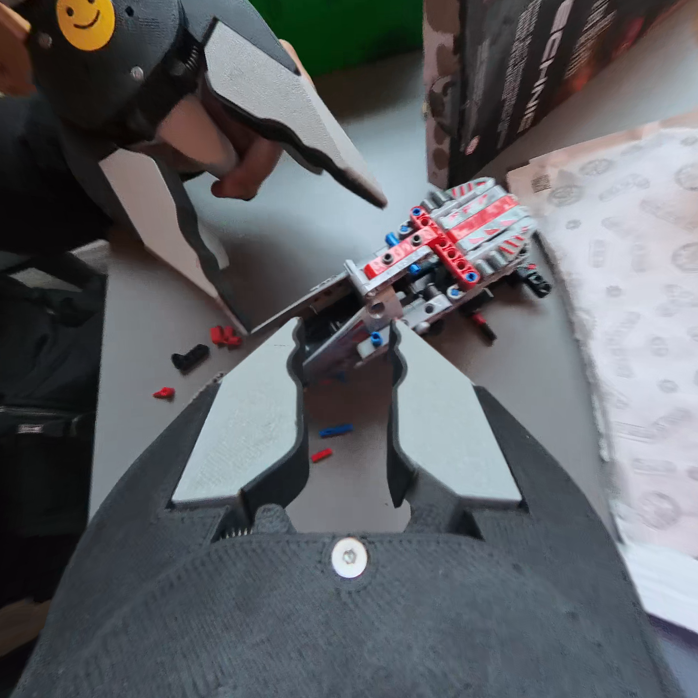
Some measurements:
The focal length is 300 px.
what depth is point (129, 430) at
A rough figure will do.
Roughly 27 cm.
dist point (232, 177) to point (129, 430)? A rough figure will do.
23 cm
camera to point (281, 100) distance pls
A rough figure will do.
13 cm.
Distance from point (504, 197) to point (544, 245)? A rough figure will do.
Somewhere around 8 cm.
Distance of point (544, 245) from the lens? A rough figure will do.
About 21 cm.
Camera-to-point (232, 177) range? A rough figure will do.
About 20 cm from the camera.
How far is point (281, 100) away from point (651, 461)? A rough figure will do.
I get 26 cm.
